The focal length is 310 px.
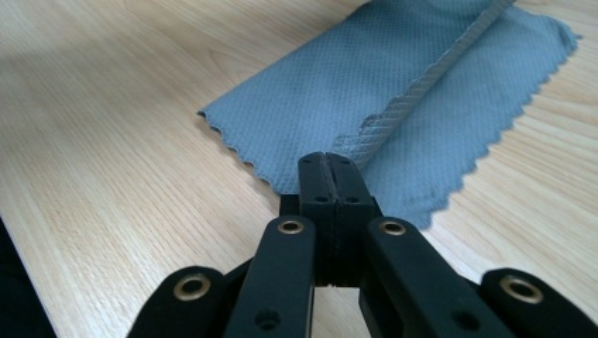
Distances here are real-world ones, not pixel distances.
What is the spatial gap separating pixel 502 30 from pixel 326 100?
0.144m

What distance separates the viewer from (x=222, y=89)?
185 mm

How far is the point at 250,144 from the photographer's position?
0.155 m

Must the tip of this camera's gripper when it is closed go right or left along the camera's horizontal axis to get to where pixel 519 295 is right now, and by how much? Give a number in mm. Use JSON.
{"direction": "right", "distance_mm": 31}

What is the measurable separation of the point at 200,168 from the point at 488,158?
141 mm

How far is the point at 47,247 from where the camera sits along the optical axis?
126mm

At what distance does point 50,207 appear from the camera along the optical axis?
138mm

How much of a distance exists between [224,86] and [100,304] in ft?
0.419

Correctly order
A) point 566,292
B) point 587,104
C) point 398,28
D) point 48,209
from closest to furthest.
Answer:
point 566,292 < point 48,209 < point 587,104 < point 398,28

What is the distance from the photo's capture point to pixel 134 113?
0.568ft

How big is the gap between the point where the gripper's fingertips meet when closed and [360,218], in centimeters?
3.8

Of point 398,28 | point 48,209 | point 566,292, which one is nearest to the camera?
point 566,292

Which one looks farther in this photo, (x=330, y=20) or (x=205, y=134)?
(x=330, y=20)

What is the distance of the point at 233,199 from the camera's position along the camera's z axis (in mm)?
139

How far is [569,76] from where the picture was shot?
7.37 inches

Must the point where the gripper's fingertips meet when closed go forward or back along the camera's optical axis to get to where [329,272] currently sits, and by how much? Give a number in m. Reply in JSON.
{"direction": "back", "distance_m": 0.033}

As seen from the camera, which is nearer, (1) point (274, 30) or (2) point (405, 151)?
(2) point (405, 151)

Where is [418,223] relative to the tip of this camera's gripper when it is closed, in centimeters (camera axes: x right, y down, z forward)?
(4.1, 1.6, 1.6)

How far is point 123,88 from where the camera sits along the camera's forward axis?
18.7cm

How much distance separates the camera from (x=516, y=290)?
56 millimetres

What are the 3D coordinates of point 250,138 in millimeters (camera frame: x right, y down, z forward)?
(-25, -15, 157)

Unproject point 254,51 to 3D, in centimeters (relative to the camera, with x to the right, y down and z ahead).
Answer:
(-3.0, -8.0, 20.7)

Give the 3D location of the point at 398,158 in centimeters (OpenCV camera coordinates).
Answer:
(4.8, -0.5, 14.9)

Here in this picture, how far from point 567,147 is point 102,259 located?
0.731 feet

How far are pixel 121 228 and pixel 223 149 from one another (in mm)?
58

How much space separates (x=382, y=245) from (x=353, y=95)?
0.125 meters

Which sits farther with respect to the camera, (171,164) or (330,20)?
(330,20)
